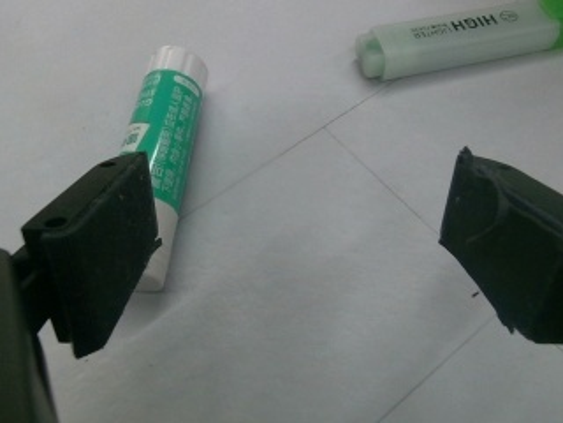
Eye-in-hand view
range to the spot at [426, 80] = 6.6 in
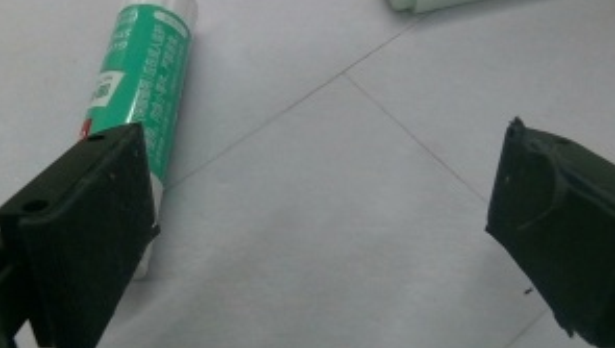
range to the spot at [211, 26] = 6.7 in
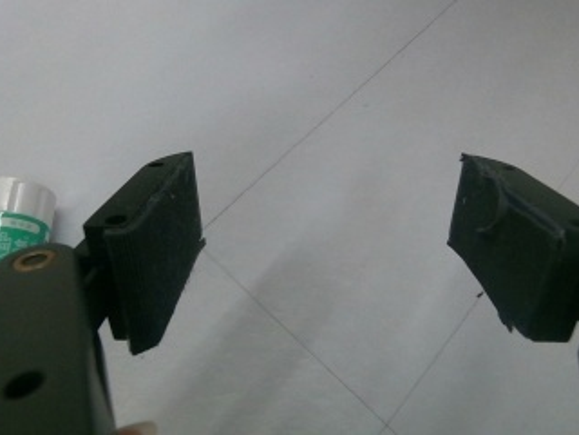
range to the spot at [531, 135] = 6.4 in
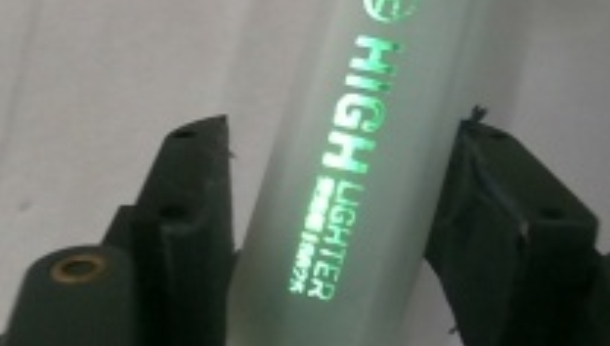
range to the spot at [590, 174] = 4.8 in
